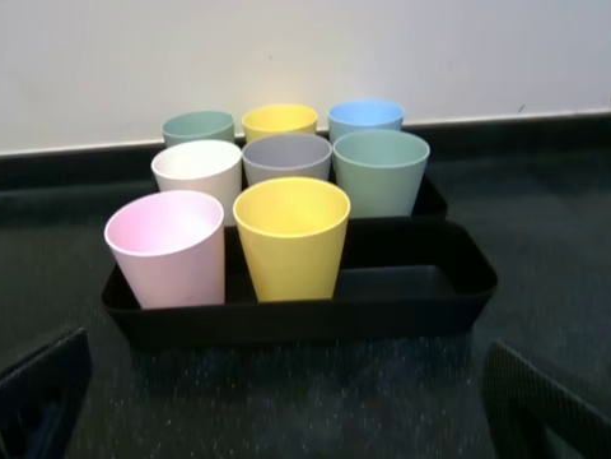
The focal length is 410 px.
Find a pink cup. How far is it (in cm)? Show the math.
Location: (163, 230)
Opposite edges: (164, 193), (164, 306)
Apparent span = 306 - 193 = 113 px
True span ≈ 7.8 cm
Distance = focal length × true span / apparent span = 410 × 7.8 / 113 = 28.3 cm
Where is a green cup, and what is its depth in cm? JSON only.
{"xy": [387, 152], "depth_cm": 35.6}
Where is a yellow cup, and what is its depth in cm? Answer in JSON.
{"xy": [290, 209], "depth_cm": 29.8}
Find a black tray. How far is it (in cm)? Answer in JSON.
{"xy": [418, 279], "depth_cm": 32.3}
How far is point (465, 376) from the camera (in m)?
0.252
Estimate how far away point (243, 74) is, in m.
0.445
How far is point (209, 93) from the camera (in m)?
0.457
